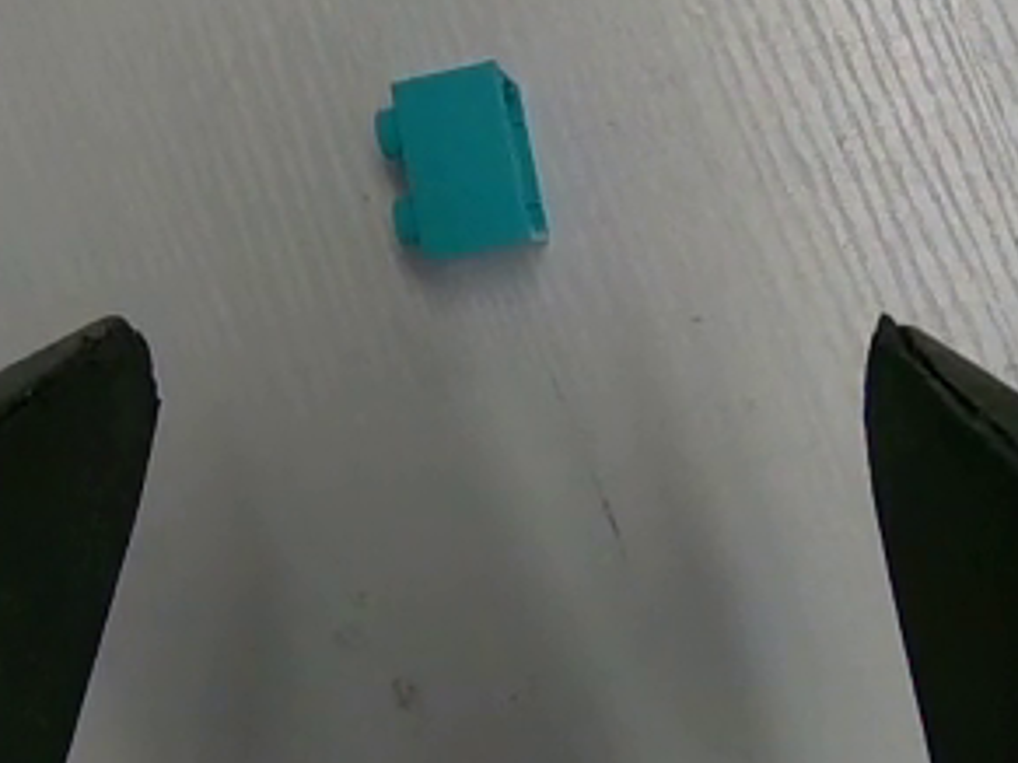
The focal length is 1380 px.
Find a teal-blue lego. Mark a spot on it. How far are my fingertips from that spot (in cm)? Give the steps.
Where the fingertips would meet: pixel (506, 355), depth ≈ 14.9 cm
Teal-blue lego: pixel (460, 138), depth ≈ 23.6 cm
Forward = object depth − fingertip depth = 23.6 − 14.9 = 8.7 cm
Right of the fingertips ≈ -1.2 cm
Down from the fingertips ≈ -2.8 cm
Distance = √(forward² + right² + down²) = √(8.7² + (-1.2)² + (-2.8)²) = 9.2 cm
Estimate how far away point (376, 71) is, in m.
0.269
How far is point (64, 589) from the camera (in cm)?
12.4
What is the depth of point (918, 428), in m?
0.129
